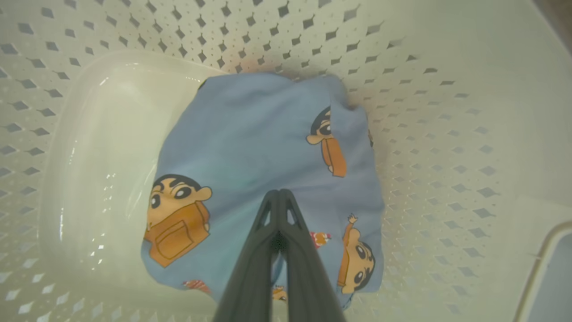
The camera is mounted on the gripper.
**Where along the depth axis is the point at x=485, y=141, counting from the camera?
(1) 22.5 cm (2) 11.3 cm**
(2) 11.3 cm

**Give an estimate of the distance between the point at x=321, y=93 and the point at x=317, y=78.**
1.0 cm

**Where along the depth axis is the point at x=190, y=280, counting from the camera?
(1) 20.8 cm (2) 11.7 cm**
(2) 11.7 cm

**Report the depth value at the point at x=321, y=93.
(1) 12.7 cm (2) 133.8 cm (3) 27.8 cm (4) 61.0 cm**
(1) 12.7 cm

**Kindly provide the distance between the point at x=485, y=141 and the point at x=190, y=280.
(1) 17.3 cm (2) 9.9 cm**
(1) 17.3 cm

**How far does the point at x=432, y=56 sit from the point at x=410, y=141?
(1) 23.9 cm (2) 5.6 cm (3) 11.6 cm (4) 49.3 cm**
(2) 5.6 cm

